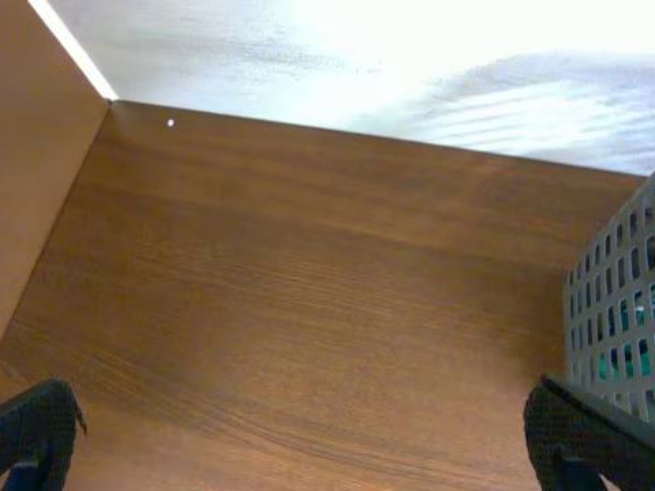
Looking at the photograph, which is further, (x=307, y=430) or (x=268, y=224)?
(x=268, y=224)

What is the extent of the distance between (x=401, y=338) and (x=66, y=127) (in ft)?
1.78

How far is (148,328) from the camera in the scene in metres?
0.55

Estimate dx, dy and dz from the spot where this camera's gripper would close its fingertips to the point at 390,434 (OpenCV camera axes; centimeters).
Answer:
(7.3, 17.2, 38.7)

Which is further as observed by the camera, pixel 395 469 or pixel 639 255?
pixel 395 469

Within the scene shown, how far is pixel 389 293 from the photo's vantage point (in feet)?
1.77

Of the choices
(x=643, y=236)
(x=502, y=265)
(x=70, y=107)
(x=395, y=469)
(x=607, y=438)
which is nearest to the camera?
(x=607, y=438)

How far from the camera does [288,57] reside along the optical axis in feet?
1.71

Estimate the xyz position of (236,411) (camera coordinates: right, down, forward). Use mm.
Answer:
(-104, 190, 502)

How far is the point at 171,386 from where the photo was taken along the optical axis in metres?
0.52

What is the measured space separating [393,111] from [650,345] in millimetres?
383

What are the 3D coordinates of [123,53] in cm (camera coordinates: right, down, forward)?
(-27.5, -25.8, 58.5)

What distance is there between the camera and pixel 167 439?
49.6 centimetres

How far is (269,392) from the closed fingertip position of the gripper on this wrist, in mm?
439

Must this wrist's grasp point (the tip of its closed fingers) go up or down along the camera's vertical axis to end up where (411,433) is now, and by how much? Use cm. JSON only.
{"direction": "down", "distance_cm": 17.0}

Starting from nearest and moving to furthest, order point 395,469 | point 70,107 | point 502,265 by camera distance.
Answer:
point 395,469 < point 502,265 < point 70,107

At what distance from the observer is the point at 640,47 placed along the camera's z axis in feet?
1.33

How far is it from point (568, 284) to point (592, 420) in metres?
0.48

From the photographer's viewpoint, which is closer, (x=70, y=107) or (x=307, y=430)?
(x=307, y=430)

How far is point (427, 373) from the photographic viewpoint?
50.3 centimetres

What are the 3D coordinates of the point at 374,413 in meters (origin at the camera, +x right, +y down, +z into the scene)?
(0.052, 0.187, 0.492)

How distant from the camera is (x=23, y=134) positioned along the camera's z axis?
21.53 inches

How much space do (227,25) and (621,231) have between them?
0.45 m

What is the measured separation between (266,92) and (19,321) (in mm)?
444

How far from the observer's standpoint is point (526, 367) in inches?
19.64

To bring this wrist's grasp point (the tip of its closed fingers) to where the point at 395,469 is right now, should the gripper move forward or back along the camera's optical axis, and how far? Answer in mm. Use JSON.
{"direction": "forward", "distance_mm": 375}

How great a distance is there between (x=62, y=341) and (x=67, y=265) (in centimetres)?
10.5
